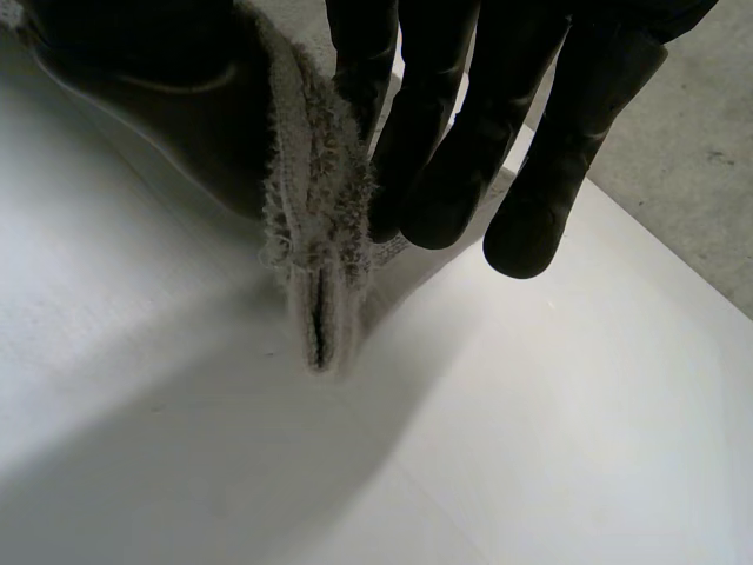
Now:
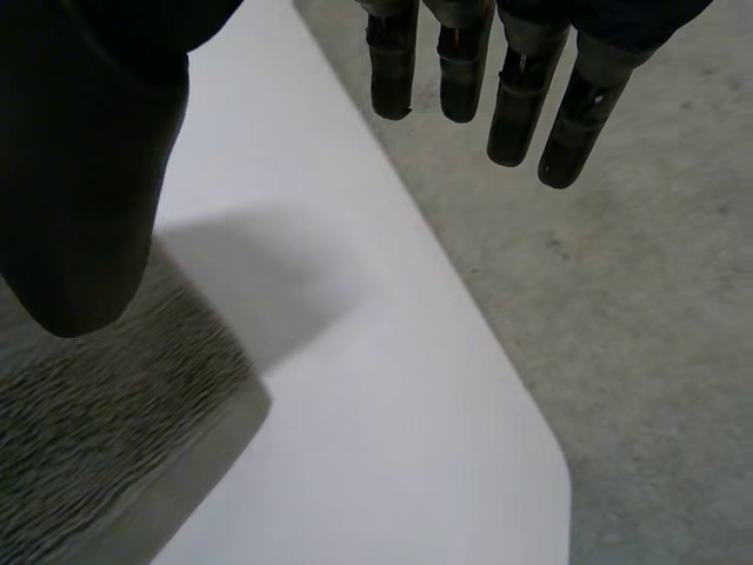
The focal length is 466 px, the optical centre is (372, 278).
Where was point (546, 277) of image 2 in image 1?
[715, 187]
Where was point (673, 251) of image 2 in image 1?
out of view
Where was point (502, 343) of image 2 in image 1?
[687, 260]
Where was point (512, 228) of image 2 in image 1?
[668, 155]
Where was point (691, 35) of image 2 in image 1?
out of view
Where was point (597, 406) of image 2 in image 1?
out of view
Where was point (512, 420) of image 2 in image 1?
[721, 317]
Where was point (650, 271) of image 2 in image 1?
out of view
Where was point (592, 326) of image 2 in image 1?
out of view
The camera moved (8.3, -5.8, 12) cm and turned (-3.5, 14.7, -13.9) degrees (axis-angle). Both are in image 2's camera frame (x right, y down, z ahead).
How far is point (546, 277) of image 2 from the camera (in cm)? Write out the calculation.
Match in image 1: (715, 187)
Lens distortion: small
Corrected for the turn = (715, 187) rotated by (3.5, -14.7, 13.9) degrees = (572, 233)
Parallax in y = 233 − 277 = -44 px
Pixels from centre = 233 − 278 = -45 px
Depth = (focal length × move down − pixels from centre × move ahead) / parallax = (466 × (-5.8) − (-45) × 12) / (-44) = (-2702.8 − (-540)) / (-44) = -2162.8 / (-44) = 49.2 cm
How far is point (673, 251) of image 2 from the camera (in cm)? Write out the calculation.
Match in image 1: out of view, so can't triangulate
Depth ≈ 43.9 cm
